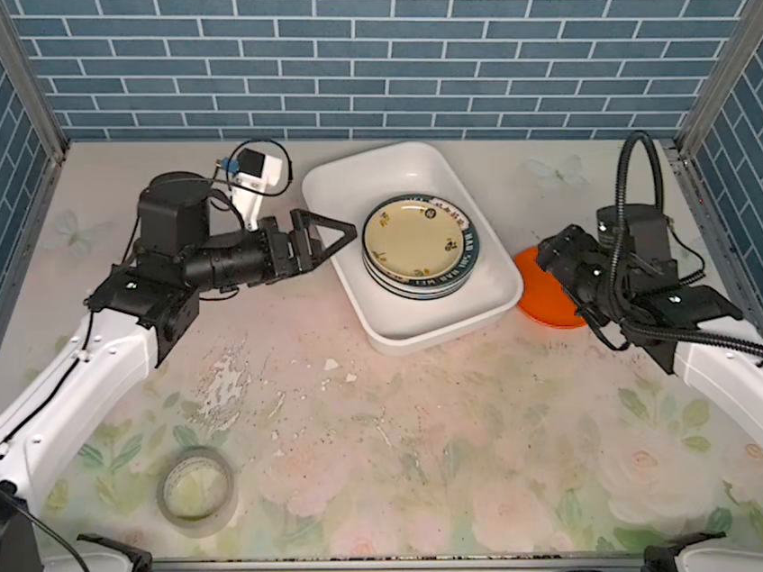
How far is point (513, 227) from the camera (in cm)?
112.0
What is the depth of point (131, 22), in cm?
108.8
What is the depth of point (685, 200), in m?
1.18
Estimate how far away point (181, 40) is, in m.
1.12
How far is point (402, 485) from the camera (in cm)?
85.0
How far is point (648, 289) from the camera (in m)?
0.65
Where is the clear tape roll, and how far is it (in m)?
(197, 488), 0.847 m
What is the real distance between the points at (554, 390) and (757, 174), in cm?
51.3
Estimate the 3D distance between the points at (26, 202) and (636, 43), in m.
1.10
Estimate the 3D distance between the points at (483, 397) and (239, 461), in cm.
34.3
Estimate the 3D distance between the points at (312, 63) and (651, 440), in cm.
77.8
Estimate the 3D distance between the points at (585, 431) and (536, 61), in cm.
60.7
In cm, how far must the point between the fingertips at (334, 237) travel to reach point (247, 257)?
11.9
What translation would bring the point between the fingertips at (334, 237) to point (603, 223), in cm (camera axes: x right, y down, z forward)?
27.6, -1.9, -9.0
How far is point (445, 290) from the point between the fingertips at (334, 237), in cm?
30.0
